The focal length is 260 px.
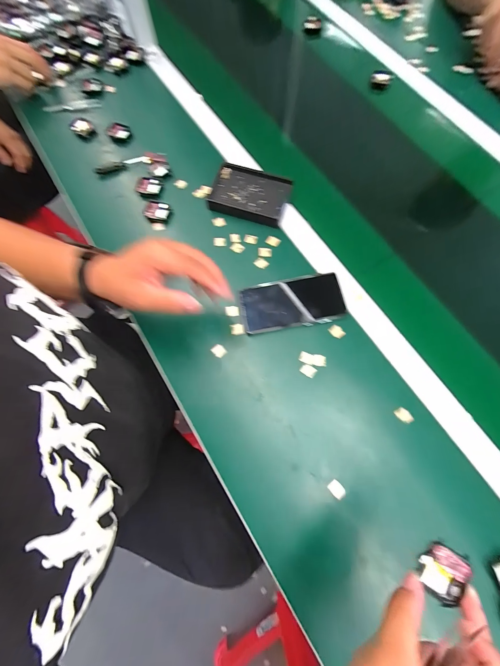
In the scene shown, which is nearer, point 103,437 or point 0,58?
point 103,437

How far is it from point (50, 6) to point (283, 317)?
0.883m

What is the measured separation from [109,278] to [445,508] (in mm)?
509

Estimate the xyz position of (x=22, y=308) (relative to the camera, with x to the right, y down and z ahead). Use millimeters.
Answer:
(-208, -23, 241)

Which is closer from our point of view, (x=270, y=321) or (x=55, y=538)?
(x=55, y=538)

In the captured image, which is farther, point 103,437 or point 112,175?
point 112,175

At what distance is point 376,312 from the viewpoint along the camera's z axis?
422 millimetres

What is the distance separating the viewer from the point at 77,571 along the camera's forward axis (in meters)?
0.226

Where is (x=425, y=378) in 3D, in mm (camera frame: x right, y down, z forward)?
(263, 69, 394)

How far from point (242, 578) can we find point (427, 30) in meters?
1.256

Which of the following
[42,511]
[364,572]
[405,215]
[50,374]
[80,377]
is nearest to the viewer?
[42,511]

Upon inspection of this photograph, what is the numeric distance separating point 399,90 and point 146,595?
1.561m

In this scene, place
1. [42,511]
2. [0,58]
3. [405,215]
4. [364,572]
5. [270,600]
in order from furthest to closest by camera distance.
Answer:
[405,215]
[270,600]
[0,58]
[364,572]
[42,511]

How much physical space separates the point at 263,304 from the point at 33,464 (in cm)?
32.0

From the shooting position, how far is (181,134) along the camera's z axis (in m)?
0.566

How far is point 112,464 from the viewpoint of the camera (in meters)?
0.300

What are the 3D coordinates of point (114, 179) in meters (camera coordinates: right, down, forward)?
(-0.261, -0.296, 0.507)

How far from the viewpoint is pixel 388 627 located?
219mm

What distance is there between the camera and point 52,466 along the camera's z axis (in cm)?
21.5

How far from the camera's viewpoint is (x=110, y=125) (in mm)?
530

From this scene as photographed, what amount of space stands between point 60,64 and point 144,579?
146.0 centimetres

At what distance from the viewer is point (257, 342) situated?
0.409m

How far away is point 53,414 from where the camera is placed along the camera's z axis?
0.233 metres
